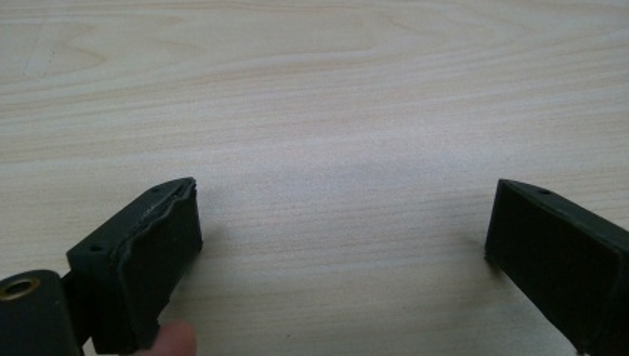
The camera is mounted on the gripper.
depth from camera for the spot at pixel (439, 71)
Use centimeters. 13.2 cm or so.
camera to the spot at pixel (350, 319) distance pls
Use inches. About 3.5 in from the camera.
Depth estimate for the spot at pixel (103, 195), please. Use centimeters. Somewhere near 10.7 cm.
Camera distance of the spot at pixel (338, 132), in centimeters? It's roughly 11.8 cm from the lens.
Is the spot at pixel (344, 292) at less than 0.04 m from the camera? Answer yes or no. No
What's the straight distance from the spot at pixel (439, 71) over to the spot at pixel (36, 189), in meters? approx 0.155 m
